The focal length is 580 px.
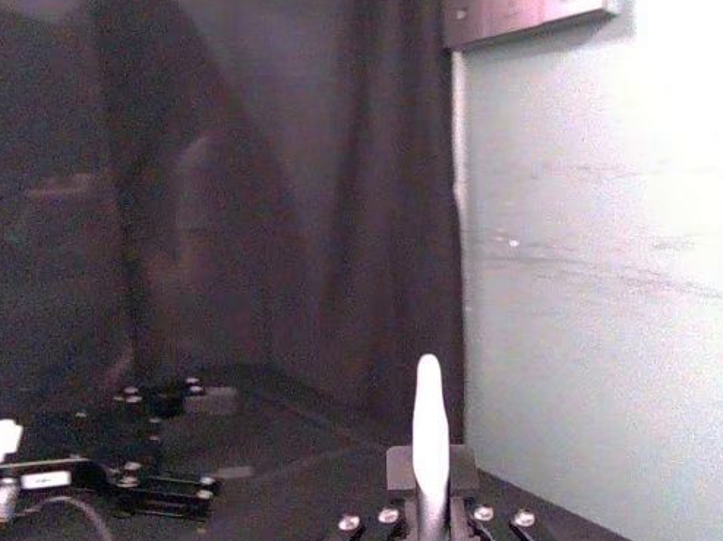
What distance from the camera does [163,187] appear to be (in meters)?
0.80

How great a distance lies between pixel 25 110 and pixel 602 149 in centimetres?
71.4

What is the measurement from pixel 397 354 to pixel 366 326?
0.223 feet

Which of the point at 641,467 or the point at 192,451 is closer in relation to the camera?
the point at 192,451

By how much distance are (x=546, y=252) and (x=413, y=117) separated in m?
0.29

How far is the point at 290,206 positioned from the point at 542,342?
425 mm

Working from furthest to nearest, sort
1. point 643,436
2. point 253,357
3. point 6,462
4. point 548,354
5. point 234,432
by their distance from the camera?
point 253,357 → point 548,354 → point 643,436 → point 234,432 → point 6,462

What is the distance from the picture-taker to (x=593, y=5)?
26.57 inches

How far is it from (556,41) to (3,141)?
710 millimetres

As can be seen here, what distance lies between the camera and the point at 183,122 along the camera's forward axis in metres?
0.79

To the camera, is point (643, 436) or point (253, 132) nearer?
point (643, 436)

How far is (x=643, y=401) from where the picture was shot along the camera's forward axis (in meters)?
0.72

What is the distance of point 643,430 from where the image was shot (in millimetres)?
730

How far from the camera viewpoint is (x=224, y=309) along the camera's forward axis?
872 mm

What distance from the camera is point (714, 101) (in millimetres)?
617

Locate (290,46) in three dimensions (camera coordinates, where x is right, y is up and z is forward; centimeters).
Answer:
(-10.2, 32.5, 82.6)

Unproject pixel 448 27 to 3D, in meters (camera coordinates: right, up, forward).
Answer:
(0.133, 0.373, 0.860)

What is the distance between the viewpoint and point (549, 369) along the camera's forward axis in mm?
833

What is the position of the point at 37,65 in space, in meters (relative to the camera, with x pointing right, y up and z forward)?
(-0.385, 0.245, 0.689)

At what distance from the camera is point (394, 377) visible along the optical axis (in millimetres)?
944

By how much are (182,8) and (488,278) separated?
586mm

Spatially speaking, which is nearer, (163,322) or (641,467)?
(641,467)

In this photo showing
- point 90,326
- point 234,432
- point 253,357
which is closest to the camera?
point 234,432
